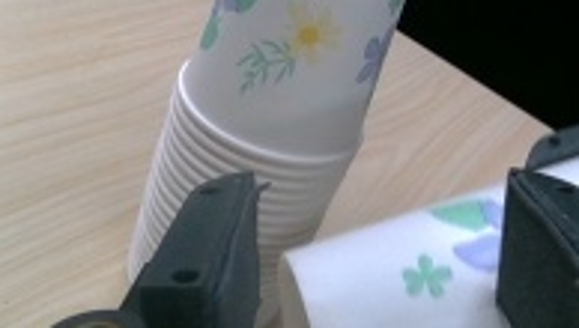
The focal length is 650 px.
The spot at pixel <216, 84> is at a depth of 21.5 cm.
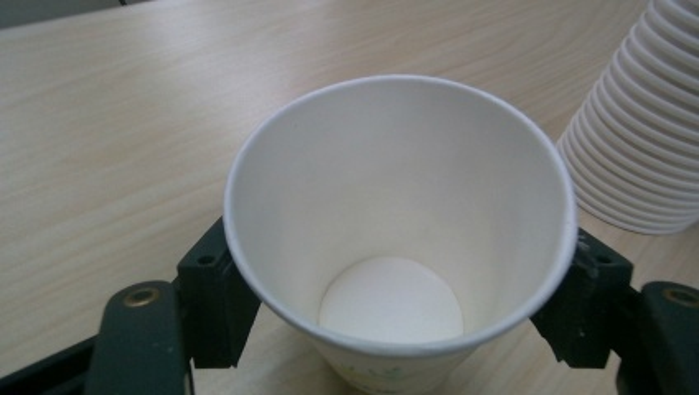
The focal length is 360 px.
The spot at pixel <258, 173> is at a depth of 7.9 cm.
